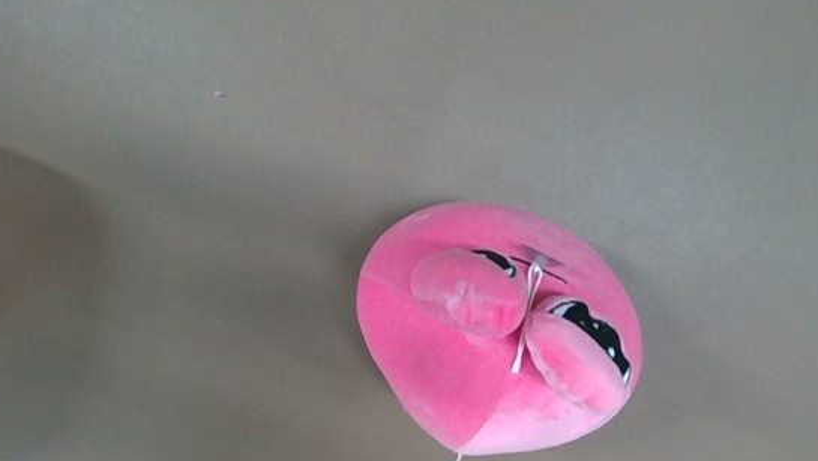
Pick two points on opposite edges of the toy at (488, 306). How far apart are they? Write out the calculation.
Real span ≈ 15.5 cm
Endpoints: (428, 209), (571, 440)
Apparent span = √((571 − 428)² + (440 − 209)²) = 272 px
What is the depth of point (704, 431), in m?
0.441
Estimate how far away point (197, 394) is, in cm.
46.7
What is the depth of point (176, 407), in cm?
47.1
